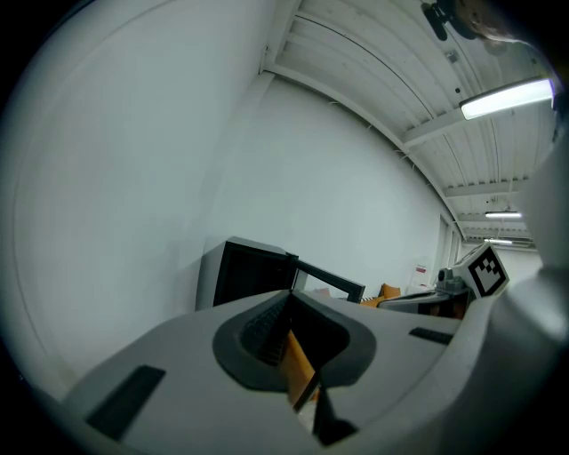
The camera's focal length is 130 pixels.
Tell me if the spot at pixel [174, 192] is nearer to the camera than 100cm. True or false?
true
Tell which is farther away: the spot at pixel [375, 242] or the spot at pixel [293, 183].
The more distant is the spot at pixel [375, 242].
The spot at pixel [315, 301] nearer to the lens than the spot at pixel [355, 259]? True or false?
true
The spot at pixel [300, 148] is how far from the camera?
Roughly 110.2cm from the viewpoint.
